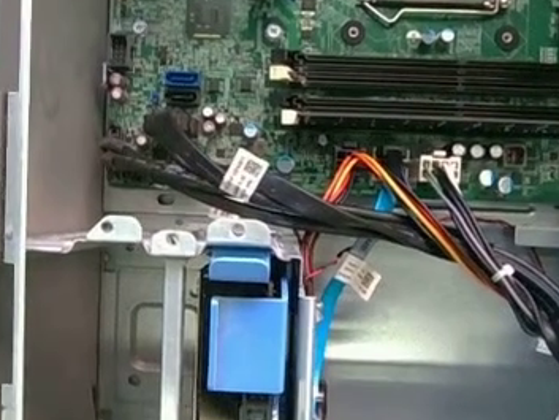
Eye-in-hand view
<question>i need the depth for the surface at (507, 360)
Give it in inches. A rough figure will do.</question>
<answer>13 in, roughly.</answer>
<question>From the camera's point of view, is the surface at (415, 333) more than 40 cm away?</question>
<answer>no</answer>
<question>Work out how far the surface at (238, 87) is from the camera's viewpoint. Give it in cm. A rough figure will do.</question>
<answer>It's 31 cm away.</answer>
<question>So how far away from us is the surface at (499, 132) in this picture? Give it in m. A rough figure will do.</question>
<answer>I'd estimate 0.31 m.</answer>
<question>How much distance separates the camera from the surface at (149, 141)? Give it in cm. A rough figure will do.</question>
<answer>Around 30 cm.</answer>
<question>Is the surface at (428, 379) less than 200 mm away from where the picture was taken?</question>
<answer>no</answer>
